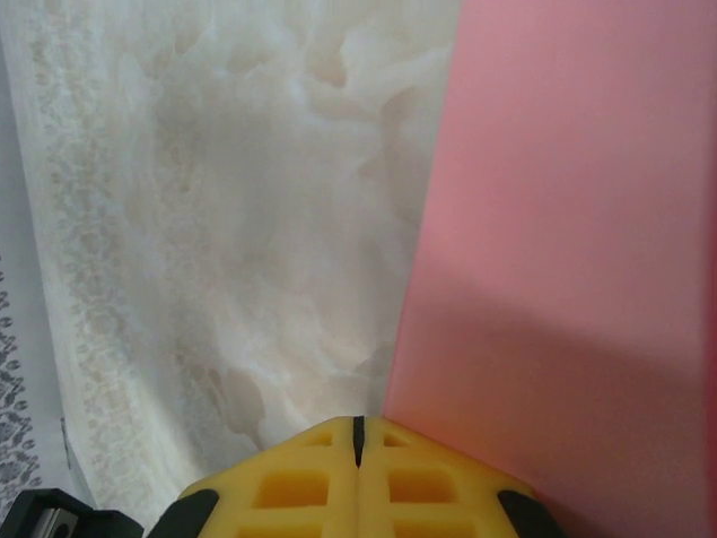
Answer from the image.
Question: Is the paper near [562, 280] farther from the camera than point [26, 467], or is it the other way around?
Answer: I think point [26, 467].

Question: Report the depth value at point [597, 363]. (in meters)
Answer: Estimated at 0.056 meters.

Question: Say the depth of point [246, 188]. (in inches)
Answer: Its depth is about 4.8 inches.

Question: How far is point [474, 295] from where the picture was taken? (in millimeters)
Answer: Looks like 69 millimeters.

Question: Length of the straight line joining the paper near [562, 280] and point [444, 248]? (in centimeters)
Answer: Just about 2.0 centimeters.

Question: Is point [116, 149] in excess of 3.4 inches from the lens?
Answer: Yes.

